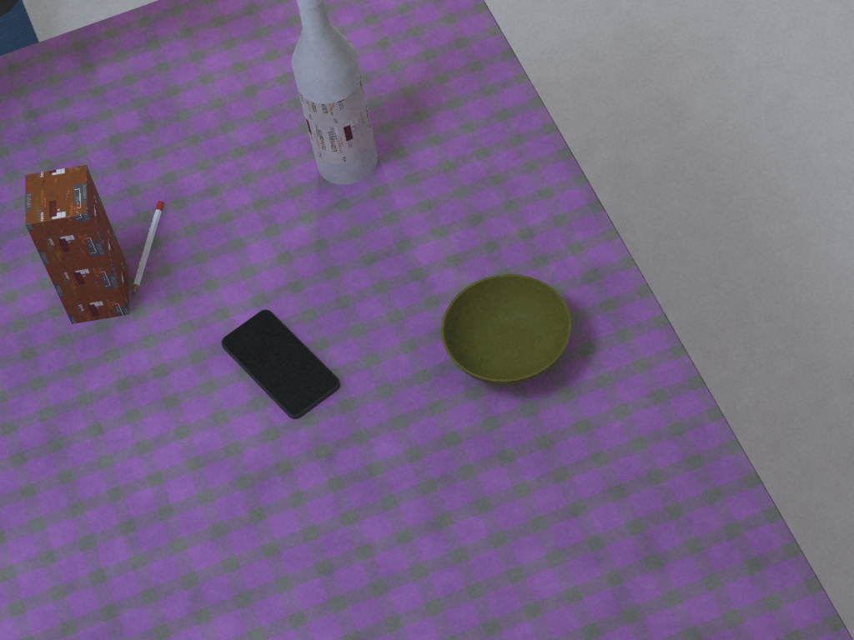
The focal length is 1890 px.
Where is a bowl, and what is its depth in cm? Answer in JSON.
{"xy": [506, 329], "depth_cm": 217.0}
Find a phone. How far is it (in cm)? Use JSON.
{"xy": [280, 364], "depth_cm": 217.2}
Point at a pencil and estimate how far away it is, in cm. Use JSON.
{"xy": [148, 246], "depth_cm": 229.5}
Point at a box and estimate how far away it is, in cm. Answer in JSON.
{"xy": [77, 243], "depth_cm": 212.9}
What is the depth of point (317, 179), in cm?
233.6
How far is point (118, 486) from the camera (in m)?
2.113
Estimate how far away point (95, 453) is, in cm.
214.1
